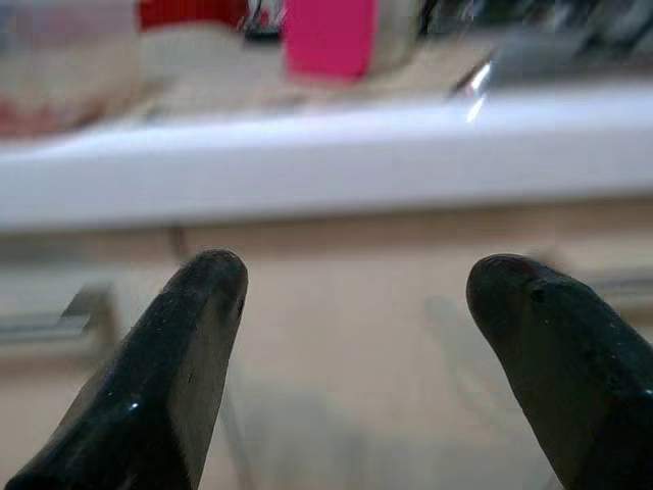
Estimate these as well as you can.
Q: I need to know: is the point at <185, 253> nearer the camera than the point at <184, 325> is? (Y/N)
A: N.
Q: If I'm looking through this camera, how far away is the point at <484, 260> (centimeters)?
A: Around 9.8 cm.
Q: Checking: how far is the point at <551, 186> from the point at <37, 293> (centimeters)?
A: Close to 27.4 cm.
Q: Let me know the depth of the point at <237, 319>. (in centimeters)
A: About 9.5 cm from the camera.
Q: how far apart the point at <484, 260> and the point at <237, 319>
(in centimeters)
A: It comes to 6.0 cm.
